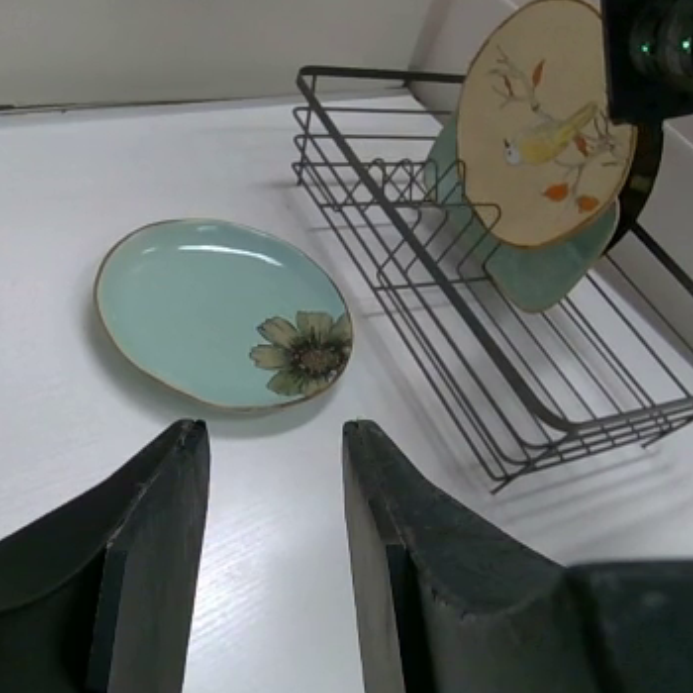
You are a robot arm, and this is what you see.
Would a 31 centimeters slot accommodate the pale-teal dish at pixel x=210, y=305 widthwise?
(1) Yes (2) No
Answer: (1) Yes
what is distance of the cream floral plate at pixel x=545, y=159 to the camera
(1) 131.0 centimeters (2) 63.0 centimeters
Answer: (2) 63.0 centimeters
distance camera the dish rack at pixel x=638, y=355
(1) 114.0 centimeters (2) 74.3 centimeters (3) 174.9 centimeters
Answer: (2) 74.3 centimeters
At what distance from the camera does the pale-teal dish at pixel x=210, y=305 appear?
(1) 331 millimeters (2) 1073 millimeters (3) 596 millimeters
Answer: (3) 596 millimeters
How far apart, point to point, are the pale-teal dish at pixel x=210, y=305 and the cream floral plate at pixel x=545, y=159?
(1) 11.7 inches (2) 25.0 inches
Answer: (1) 11.7 inches
